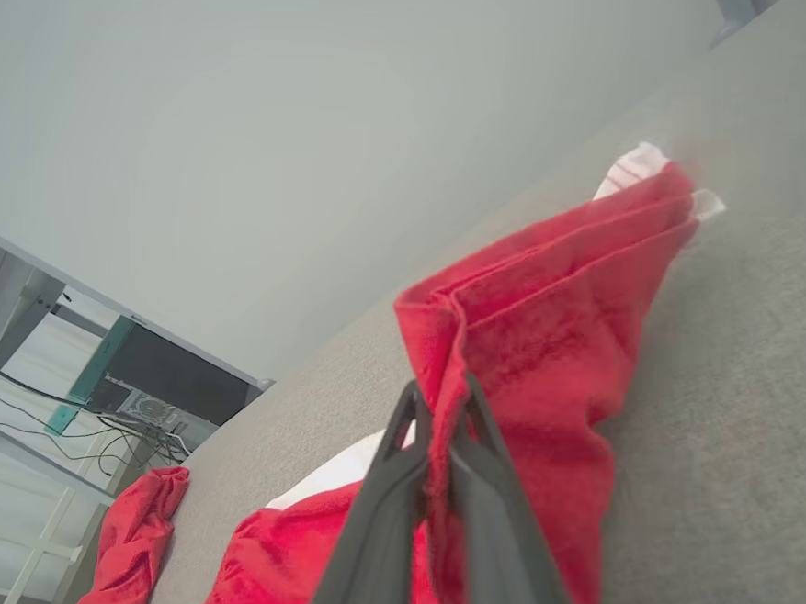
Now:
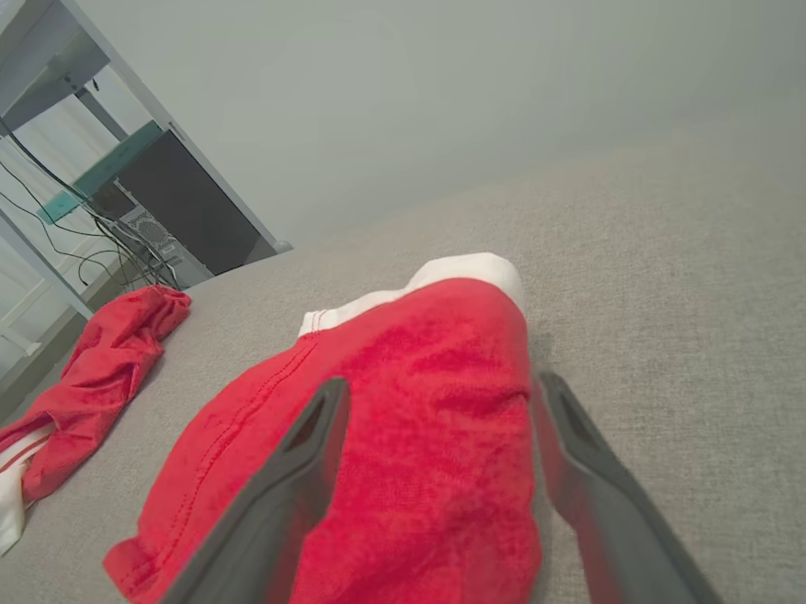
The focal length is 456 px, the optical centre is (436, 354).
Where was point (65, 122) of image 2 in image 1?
[53, 335]
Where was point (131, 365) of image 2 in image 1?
[146, 553]
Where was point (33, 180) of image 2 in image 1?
[31, 404]
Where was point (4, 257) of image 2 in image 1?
[27, 477]
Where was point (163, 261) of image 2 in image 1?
[168, 432]
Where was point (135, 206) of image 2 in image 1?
[130, 391]
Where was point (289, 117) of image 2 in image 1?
[231, 277]
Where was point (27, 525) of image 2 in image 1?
out of view
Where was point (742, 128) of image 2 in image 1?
[559, 183]
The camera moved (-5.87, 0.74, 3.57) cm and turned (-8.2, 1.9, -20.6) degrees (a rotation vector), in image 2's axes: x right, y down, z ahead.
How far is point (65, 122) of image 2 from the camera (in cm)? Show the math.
Same point in image 1: (53, 335)
Lens distortion: too large to triangulate
Depth ≈ 222.9 cm
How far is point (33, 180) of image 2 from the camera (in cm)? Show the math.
Same point in image 1: (31, 404)
Lens distortion: too large to triangulate
Depth ≈ 206.0 cm
